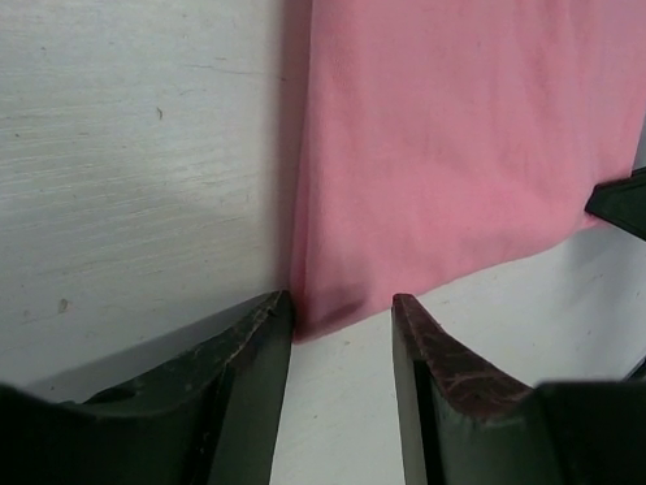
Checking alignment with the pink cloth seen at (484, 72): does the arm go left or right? right
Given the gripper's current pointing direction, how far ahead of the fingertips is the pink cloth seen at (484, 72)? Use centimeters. 7.0 centimeters
